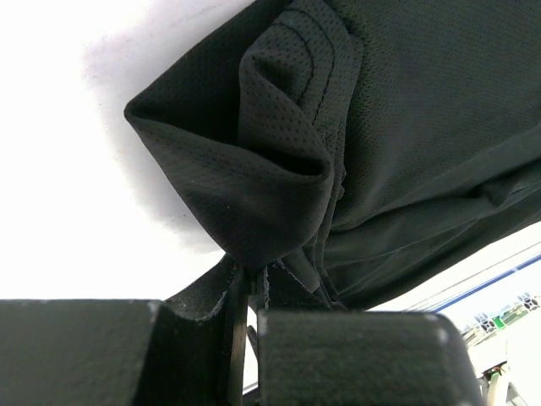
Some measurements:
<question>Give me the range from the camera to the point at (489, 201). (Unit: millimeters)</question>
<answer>The camera is 206 mm from the point at (489, 201).</answer>
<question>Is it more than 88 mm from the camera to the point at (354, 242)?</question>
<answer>Yes.</answer>
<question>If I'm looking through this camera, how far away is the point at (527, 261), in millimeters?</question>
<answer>About 457 mm from the camera.</answer>
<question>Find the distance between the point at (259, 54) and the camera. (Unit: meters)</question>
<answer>It's roughly 0.079 m from the lens.</answer>
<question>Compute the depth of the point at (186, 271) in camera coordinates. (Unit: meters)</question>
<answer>It's roughly 0.161 m from the lens.</answer>
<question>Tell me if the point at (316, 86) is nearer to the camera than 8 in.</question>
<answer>Yes.</answer>
